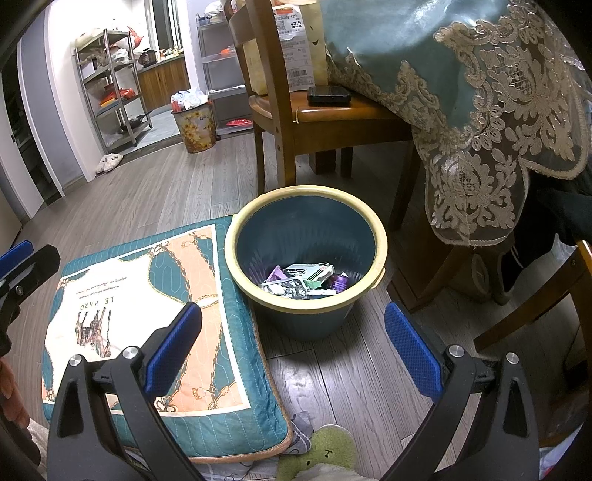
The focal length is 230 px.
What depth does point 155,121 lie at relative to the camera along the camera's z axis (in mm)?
2193

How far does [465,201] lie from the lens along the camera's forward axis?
9.48 inches

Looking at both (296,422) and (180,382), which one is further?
(296,422)

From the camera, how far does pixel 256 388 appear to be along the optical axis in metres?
0.236

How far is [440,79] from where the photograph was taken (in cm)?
18.8

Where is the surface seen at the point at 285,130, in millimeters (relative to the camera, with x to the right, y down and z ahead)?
(-15, -188, 360)

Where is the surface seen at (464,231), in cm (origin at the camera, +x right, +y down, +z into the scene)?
(24.9, -1.3, 26.5)

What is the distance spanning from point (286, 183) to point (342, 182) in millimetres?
512

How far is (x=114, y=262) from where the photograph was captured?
1.227 ft

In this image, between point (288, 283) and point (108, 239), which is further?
point (108, 239)

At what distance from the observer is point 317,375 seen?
435 mm

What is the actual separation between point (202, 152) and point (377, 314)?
125.1 centimetres

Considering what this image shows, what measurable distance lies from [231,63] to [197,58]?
22.8 centimetres

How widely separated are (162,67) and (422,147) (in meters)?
3.396

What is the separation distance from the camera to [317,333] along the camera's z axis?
43.5 centimetres

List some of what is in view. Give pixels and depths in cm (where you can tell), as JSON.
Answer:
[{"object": "black phone", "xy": [328, 94], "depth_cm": 35.0}, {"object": "wooden chair", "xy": [315, 111], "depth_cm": 35.3}, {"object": "teal lace-edged cloth", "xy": [481, 93]}, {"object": "patterned cushion", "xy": [122, 296], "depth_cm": 32.4}, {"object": "green plush toy", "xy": [318, 455]}]

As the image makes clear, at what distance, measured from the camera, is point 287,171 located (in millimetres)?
429

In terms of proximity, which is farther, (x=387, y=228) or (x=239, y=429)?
(x=387, y=228)
